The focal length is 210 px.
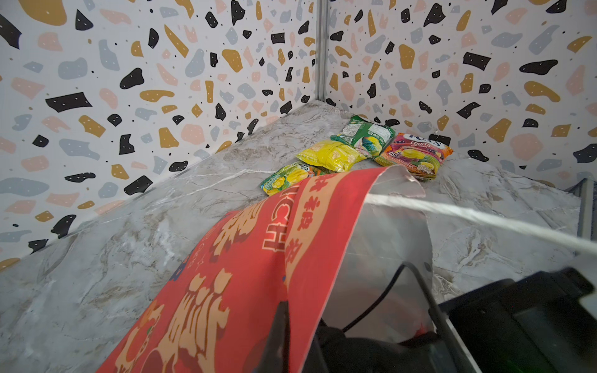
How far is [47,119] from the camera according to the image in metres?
0.360

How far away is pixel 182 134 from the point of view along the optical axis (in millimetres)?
529

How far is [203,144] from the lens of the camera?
0.579 metres

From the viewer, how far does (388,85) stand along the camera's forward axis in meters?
0.633

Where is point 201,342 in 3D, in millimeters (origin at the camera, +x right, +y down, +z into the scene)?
(-53, 77, 117)

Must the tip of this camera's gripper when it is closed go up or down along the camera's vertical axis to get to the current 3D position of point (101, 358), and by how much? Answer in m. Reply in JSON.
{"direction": "down", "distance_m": 0.154}

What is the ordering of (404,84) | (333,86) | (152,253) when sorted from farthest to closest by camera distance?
(333,86) > (404,84) > (152,253)

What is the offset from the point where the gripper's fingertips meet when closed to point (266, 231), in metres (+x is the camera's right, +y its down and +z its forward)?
(-0.018, -0.028, 0.036)

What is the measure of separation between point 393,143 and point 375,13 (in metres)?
0.341

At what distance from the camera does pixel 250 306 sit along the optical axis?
0.108 m

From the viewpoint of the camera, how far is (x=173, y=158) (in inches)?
21.35

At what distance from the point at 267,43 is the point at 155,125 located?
358 mm

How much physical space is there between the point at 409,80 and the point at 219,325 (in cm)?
70.1

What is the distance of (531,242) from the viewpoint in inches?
14.54

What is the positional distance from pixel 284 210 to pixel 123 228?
44.2 centimetres

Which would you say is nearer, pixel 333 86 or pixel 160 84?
pixel 160 84

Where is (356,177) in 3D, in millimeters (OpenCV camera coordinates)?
(32, -8, 108)

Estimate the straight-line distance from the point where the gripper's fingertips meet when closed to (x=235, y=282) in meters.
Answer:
0.046

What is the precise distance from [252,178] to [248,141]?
152 mm

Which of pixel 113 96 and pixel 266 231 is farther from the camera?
pixel 113 96

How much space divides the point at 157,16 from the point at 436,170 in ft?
2.110

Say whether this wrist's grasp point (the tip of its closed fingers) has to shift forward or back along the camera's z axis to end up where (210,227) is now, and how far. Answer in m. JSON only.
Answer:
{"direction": "forward", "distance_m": 0.315}

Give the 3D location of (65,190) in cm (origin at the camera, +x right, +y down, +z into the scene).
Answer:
(-46.4, -0.8, 42.1)

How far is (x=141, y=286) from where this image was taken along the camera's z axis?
0.338 metres

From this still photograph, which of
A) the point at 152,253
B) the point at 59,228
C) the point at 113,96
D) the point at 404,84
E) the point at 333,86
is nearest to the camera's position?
the point at 152,253

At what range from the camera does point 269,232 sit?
12.9cm

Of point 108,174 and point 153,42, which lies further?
point 108,174
